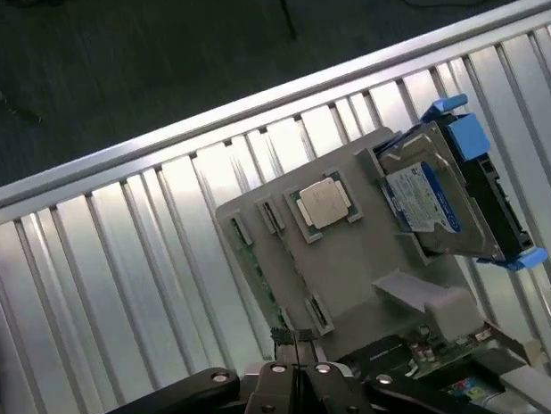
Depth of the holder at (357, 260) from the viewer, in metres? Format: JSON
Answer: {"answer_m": 0.366}
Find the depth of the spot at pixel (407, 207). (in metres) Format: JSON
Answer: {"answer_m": 0.325}
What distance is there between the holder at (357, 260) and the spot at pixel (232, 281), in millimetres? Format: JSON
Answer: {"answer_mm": 133}
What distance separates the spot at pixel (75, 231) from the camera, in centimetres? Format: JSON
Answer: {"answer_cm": 36.8}
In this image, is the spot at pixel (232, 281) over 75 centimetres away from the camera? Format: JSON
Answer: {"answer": false}
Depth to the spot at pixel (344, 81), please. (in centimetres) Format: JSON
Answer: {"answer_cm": 38.8}
